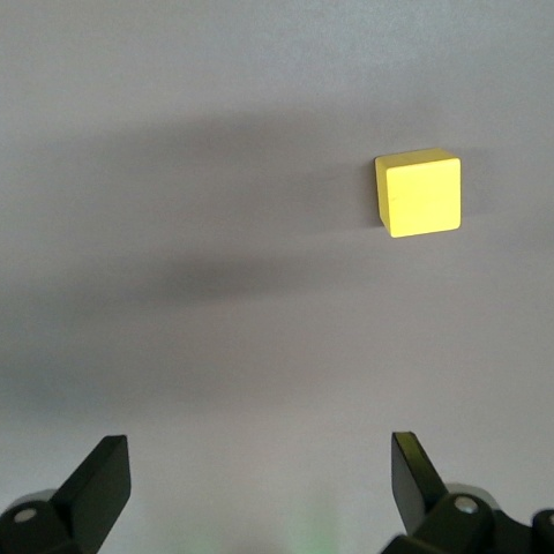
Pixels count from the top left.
Prompt: Compute the distance along the gripper's forward axis from the finger tips to the block. No need to be exact.
Response: 15 cm

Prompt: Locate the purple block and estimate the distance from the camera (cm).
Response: I'd need a view that shows the purple block, and this one doesn't.

